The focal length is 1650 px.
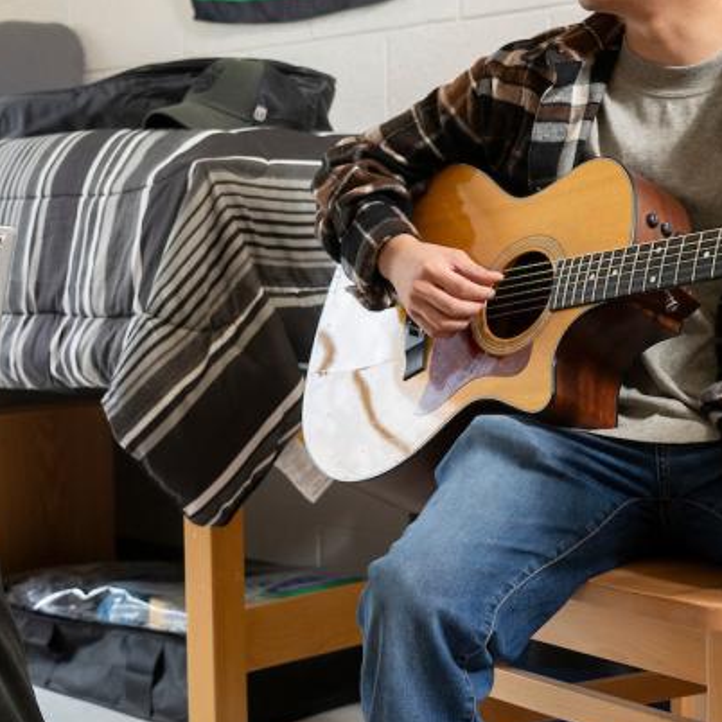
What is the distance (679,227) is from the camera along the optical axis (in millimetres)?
1446

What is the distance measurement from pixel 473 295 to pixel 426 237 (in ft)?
0.45

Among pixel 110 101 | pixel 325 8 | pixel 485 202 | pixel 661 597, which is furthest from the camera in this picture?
pixel 325 8

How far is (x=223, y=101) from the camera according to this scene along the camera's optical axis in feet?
7.86

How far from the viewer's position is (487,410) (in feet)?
5.18

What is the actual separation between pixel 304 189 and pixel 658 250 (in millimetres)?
730

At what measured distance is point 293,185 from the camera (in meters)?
2.04

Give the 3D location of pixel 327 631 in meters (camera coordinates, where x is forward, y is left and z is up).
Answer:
(2.17, 0.04, -0.36)

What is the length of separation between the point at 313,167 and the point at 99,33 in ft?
5.27

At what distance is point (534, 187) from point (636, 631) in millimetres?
449

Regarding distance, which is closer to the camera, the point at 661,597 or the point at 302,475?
the point at 661,597

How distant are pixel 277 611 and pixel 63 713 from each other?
1.67 feet

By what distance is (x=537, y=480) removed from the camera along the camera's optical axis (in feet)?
4.75

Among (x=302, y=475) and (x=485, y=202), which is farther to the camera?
(x=302, y=475)

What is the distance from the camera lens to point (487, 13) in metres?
2.75

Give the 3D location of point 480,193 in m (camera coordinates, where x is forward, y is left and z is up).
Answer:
(1.63, -0.12, 0.17)

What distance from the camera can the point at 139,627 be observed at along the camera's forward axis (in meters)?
2.42

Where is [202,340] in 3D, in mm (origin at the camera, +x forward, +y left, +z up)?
(1977, 190, 25)

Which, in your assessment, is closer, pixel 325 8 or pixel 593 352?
pixel 593 352

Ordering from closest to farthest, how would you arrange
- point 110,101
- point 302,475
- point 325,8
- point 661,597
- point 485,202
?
point 661,597 < point 485,202 < point 302,475 < point 110,101 < point 325,8

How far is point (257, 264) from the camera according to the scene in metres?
2.00

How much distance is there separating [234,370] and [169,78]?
2.24 feet

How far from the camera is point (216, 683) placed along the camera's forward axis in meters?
2.01
